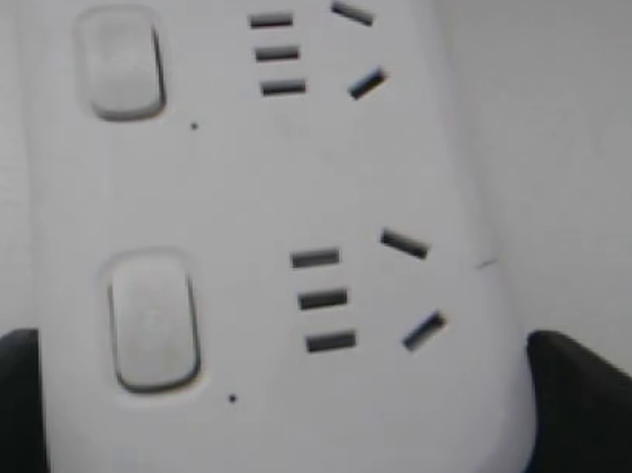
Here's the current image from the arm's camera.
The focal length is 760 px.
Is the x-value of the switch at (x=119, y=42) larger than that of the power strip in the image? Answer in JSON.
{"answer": "no"}
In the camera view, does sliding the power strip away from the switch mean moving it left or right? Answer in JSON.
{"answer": "right"}
